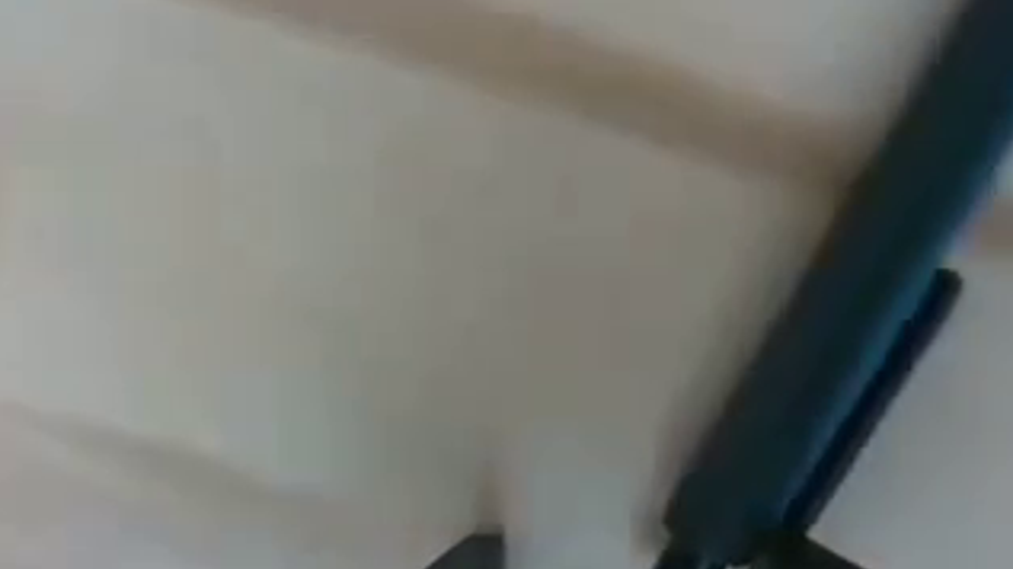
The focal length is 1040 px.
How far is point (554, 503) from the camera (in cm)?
11.0
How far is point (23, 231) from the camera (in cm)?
9.6
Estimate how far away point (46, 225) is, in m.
0.096
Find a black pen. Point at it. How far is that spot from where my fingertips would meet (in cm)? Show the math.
Where the fingertips would meet: at (631, 565), depth ≈ 10.9 cm
Black pen: at (909, 225), depth ≈ 9.2 cm
Ahead = object depth - fingertip depth = 9.2 - 10.9 = -1.7 cm
Right of the fingertips ≈ 2.3 cm
Down from the fingertips ≈ -3.3 cm
Distance = √(ahead² + right² + down²) = √((-1.7)² + 2.3² + (-3.3)²) = 4.4 cm
